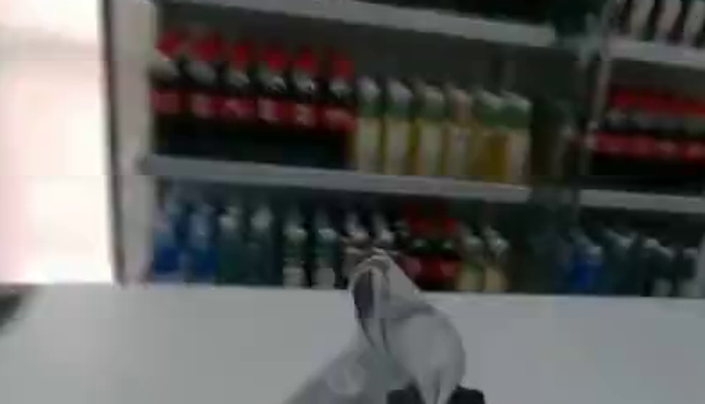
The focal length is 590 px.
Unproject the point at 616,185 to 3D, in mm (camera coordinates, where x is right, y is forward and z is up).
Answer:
(659, 1435, 43)

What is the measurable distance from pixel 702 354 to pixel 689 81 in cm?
144.2

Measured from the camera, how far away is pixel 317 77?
132.0cm

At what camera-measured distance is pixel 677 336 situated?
0.574 metres

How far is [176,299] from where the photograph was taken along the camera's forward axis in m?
0.555

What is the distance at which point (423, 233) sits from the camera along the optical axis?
1.407m

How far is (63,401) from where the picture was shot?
1.317 ft

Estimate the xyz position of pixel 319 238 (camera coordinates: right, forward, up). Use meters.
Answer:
(-0.075, 1.388, -0.088)

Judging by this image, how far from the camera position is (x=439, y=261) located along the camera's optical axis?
55.65 inches

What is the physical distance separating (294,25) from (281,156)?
0.398 m

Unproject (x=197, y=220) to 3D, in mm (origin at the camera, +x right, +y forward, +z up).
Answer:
(-350, 1380, -46)

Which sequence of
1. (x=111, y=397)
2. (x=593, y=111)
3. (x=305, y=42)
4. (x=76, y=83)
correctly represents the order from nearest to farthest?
(x=111, y=397), (x=593, y=111), (x=305, y=42), (x=76, y=83)

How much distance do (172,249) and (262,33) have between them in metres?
0.589

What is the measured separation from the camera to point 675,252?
4.933 ft

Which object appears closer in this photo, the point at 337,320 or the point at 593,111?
the point at 337,320

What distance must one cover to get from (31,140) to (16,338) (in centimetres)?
154.6

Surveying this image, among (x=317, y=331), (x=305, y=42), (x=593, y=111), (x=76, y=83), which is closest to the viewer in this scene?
(x=317, y=331)

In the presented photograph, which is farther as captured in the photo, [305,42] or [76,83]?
[76,83]

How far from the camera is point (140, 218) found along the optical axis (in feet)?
4.440

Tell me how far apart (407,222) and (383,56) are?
0.460 meters

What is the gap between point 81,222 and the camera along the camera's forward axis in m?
1.908

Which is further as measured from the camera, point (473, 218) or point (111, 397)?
point (473, 218)

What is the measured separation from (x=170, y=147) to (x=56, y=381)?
0.934 metres
